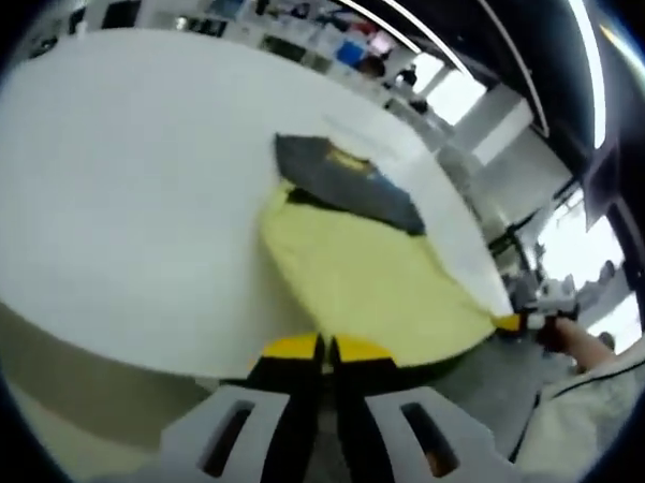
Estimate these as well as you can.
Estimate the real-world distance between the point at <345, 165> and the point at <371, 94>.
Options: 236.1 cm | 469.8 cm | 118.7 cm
236.1 cm
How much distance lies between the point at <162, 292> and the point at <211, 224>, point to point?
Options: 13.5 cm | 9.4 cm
9.4 cm
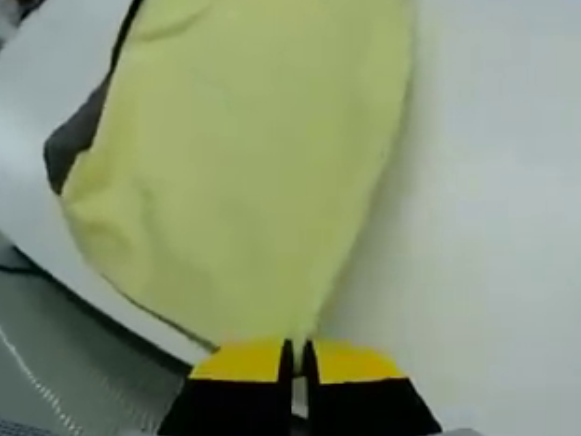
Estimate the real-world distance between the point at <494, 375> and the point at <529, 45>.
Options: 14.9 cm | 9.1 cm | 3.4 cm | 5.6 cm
14.9 cm
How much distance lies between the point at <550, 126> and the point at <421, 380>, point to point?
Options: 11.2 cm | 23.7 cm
11.2 cm
